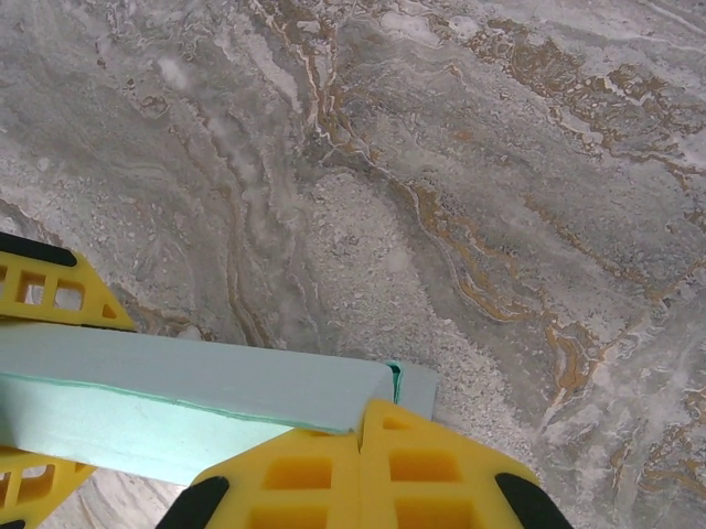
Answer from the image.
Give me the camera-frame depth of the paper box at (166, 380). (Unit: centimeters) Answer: 9.8
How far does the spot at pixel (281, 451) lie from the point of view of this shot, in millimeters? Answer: 71
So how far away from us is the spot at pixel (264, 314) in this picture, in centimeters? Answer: 23.7
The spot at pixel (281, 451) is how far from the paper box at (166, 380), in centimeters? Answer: 4.1
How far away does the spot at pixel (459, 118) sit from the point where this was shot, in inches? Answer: 9.0
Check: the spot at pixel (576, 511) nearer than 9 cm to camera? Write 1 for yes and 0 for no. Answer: 0
